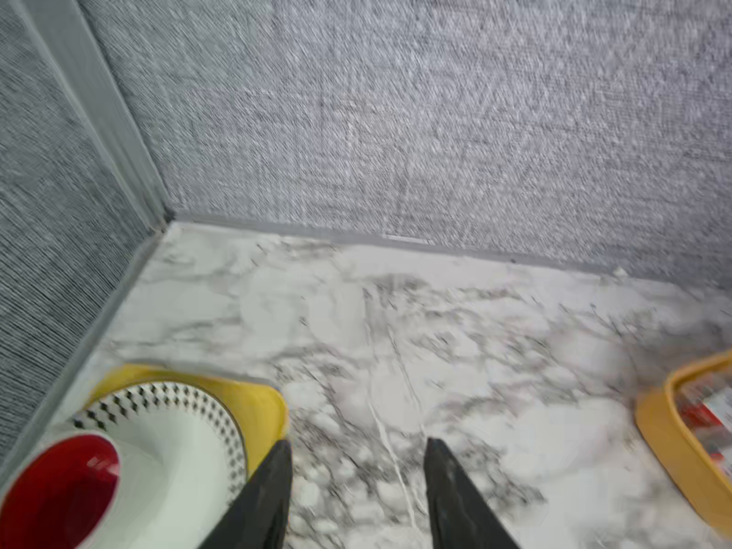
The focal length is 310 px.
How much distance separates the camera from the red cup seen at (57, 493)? It's roughly 23.6 centimetres from the lens.
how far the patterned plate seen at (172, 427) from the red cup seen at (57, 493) They're about 8.9 centimetres apart.
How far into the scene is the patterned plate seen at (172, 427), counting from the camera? Roughly 30.7 centimetres from the viewpoint.
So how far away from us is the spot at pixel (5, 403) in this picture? The depth is 31.9 centimetres.
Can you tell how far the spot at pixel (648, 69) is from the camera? The depth is 36.1 centimetres.
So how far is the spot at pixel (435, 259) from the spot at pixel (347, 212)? It's about 16.0 centimetres.
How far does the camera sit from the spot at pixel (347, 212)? 51.1 centimetres or so.
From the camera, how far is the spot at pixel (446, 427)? Around 35.4 centimetres.
